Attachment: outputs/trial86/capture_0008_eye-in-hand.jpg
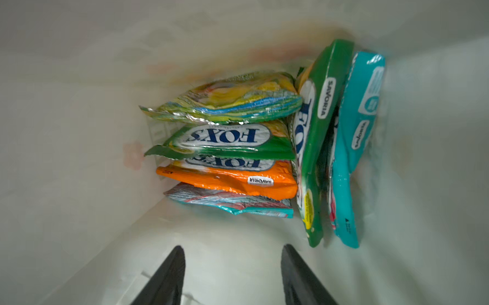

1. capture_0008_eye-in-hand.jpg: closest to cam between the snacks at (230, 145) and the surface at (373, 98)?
It looks like the surface at (373, 98) is nearer.
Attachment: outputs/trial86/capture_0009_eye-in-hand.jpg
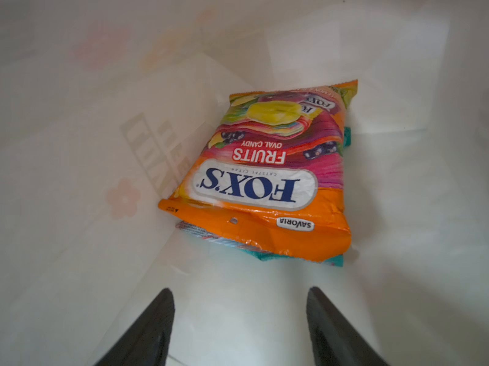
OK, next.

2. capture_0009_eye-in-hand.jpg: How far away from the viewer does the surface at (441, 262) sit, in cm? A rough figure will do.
Roughly 16 cm from the viewpoint.
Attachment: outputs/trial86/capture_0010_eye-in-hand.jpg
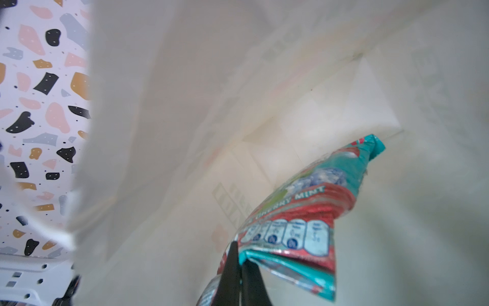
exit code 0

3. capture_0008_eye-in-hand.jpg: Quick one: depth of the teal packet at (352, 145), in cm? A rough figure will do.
Around 14 cm.
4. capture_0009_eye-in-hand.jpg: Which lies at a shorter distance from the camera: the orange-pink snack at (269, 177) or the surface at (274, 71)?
Going with the orange-pink snack at (269, 177).
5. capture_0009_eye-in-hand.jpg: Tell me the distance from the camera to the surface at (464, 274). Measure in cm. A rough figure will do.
15 cm, roughly.
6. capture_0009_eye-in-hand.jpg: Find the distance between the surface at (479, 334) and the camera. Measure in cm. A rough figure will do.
Roughly 14 cm.
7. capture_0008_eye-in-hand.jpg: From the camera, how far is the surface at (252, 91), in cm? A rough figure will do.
That's 17 cm.
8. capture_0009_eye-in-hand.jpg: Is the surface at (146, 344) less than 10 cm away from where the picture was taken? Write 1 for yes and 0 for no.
1
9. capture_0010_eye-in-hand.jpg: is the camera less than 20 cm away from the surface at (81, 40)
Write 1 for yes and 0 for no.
0
